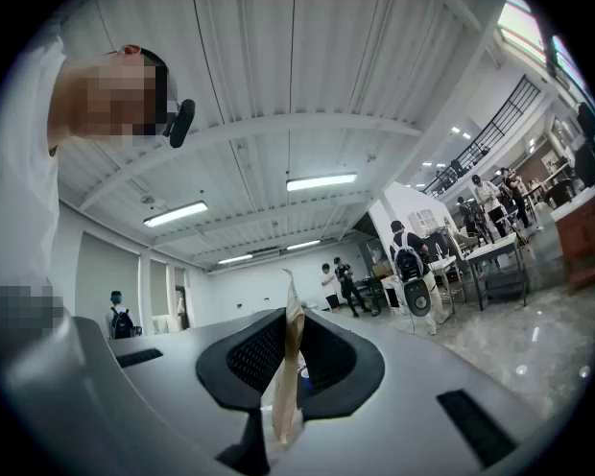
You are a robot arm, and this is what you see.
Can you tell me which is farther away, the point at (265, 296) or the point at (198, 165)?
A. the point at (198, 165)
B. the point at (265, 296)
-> B
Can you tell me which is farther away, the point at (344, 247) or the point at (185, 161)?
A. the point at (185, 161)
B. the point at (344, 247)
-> B
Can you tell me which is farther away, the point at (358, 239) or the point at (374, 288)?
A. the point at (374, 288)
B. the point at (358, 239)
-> B
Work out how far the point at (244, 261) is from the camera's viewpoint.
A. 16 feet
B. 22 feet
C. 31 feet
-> A
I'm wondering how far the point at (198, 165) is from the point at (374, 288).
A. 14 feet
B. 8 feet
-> A
